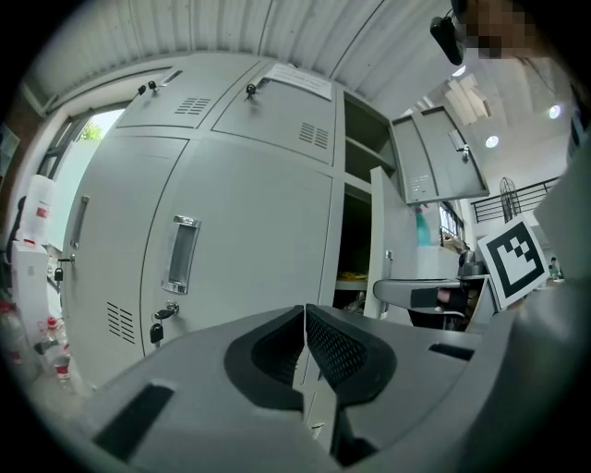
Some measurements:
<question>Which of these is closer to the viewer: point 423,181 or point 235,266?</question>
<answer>point 235,266</answer>
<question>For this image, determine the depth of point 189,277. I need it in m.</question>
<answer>0.163</answer>
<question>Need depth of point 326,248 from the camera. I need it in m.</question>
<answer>0.243</answer>
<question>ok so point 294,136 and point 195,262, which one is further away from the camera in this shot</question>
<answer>point 294,136</answer>
